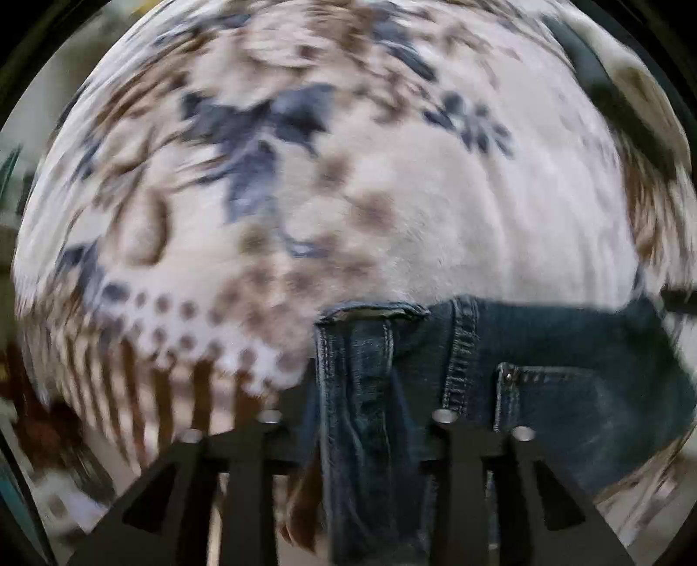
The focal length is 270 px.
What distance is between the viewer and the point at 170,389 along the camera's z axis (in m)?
0.117

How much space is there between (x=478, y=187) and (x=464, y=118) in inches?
2.44

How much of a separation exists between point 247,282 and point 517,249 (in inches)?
6.58

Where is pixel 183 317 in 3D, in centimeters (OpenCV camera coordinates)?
(-8.7, 1.0, 11.7)

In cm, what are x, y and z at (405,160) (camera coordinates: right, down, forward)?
(3.3, -8.5, 14.7)

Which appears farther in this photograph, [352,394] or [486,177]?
[486,177]

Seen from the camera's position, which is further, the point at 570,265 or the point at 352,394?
the point at 570,265

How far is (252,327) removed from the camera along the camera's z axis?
0.122 metres

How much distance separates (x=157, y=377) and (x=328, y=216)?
0.133 metres

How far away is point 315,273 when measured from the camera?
132mm

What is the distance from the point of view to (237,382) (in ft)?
0.393

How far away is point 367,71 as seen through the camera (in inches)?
5.74

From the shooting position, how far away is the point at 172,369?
0.118m

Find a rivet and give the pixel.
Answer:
[508, 372]

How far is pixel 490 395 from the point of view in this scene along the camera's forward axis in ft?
0.393

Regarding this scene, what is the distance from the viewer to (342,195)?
5.45 inches

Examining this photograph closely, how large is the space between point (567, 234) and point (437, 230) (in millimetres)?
120

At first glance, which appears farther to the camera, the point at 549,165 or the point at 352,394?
the point at 549,165
